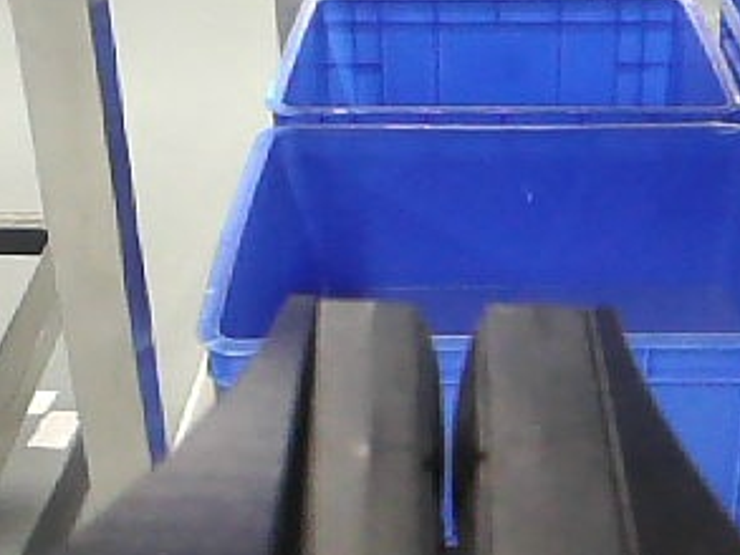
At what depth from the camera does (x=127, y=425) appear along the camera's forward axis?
0.74 m

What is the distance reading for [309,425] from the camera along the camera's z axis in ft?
0.32

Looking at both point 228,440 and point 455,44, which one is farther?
point 455,44

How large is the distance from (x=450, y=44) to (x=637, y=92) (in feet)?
0.64

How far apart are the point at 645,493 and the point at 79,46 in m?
0.57

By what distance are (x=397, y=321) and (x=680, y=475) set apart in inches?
1.22

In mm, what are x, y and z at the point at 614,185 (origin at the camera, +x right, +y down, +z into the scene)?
(194, -72, 987)

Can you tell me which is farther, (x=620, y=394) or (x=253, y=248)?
(x=253, y=248)

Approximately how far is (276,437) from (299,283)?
0.92 metres

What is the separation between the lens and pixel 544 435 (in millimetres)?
94

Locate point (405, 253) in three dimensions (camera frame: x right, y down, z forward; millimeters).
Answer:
(29, -20, 1049)

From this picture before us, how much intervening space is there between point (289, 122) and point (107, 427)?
37.5cm

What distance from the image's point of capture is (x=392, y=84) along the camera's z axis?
126.9 centimetres

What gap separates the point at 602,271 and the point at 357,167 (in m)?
0.22

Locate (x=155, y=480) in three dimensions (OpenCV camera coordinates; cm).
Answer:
(-1.5, 1.4, 8.8)

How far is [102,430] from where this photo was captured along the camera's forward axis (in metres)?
0.74

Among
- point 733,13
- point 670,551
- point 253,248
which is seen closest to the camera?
point 670,551

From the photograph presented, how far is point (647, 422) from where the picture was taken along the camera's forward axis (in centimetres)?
9.6

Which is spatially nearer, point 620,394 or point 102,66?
point 620,394

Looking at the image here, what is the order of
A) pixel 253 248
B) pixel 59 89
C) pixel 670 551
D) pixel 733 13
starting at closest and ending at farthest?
pixel 670 551, pixel 59 89, pixel 253 248, pixel 733 13

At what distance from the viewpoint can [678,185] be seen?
988mm

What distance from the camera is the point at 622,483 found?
0.09m

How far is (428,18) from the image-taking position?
1.23m
